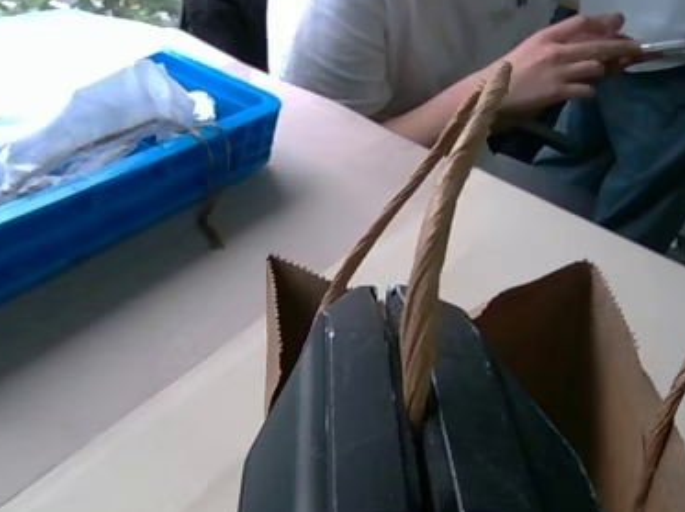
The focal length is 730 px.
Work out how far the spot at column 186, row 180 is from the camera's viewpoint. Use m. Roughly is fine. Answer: 0.48 meters
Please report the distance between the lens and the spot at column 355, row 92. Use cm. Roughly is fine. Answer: 84 centimeters
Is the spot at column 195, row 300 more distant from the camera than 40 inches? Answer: no
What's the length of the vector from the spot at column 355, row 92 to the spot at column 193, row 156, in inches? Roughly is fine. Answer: 16 inches
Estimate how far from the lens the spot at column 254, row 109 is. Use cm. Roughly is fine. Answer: 54 centimeters
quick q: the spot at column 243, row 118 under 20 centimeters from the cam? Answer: no
